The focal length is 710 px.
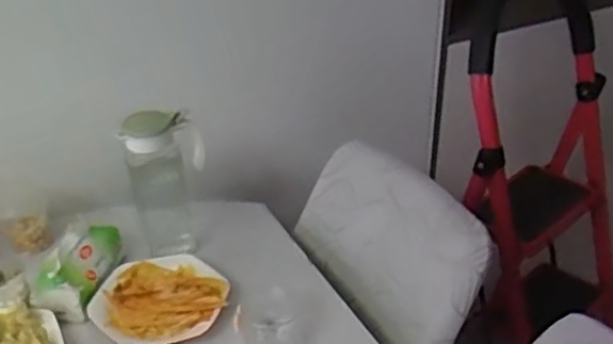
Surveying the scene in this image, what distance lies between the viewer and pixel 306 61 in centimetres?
166.0

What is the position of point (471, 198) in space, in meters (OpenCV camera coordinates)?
(0.320, 0.056, 1.422)

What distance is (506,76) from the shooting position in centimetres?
176.4

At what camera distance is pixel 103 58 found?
1629mm

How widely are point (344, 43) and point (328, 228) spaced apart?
519 millimetres

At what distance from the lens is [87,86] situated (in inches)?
66.18

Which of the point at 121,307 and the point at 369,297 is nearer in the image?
the point at 121,307

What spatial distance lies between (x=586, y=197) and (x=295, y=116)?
68.5cm

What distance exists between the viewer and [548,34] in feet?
5.42

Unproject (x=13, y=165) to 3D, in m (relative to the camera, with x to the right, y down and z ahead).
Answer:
(-0.723, -0.015, 1.733)

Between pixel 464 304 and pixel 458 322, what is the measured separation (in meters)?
0.03

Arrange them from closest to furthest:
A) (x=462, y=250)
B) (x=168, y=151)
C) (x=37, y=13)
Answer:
(x=462, y=250)
(x=168, y=151)
(x=37, y=13)

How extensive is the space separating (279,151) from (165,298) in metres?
0.65

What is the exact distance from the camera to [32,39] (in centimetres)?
166.1

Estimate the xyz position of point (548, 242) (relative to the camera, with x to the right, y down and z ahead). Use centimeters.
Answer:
(59.2, 17.8, 179.1)

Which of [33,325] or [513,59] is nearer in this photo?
[33,325]

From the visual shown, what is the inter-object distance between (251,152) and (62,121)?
0.47m

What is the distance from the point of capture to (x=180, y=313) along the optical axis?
3.507ft

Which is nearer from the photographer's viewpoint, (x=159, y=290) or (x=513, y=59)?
(x=159, y=290)

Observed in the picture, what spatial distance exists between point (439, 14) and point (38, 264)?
3.234 feet

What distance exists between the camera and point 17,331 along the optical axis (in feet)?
3.37

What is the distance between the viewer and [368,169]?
48.81 inches

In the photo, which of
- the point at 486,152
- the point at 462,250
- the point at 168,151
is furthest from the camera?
the point at 486,152
